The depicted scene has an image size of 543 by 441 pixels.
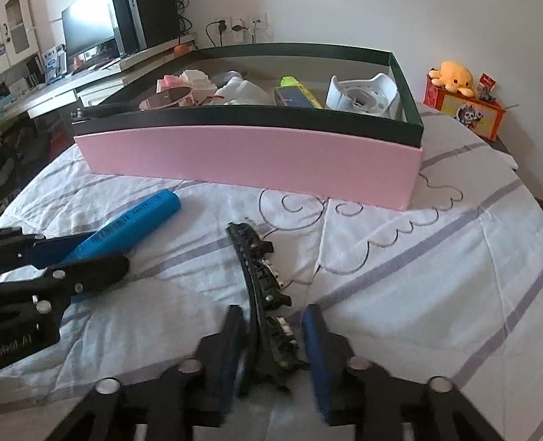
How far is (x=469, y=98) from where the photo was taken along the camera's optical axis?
2.556 ft

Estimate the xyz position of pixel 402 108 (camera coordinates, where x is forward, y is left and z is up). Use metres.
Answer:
(0.173, -0.094, 0.083)

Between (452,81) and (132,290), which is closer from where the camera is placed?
(132,290)

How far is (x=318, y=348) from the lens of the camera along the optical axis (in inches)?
3.33

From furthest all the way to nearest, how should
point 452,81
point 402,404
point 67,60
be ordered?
point 67,60, point 452,81, point 402,404

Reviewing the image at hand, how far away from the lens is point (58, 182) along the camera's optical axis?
223 mm

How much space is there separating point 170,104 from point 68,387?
0.189m

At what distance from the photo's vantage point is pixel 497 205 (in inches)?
6.04

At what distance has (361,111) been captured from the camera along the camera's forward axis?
17.8 cm

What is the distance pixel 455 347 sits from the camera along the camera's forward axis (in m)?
0.093

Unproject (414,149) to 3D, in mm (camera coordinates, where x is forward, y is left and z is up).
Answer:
(130, -76, 39)

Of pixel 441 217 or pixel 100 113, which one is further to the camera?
pixel 100 113

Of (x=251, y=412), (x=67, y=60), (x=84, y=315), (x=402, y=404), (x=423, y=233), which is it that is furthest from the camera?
(x=67, y=60)

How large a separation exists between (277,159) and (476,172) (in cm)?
16.7

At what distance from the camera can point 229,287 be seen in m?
0.130

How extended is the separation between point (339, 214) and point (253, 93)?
0.114 metres

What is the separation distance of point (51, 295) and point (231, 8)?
4.397ft

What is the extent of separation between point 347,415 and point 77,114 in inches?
9.89

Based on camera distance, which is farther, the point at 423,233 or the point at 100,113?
the point at 100,113

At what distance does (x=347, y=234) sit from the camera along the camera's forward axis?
147 millimetres

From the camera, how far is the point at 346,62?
298mm

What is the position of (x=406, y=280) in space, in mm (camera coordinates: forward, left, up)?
(121, -66, -28)

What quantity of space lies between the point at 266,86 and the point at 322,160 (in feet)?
0.718
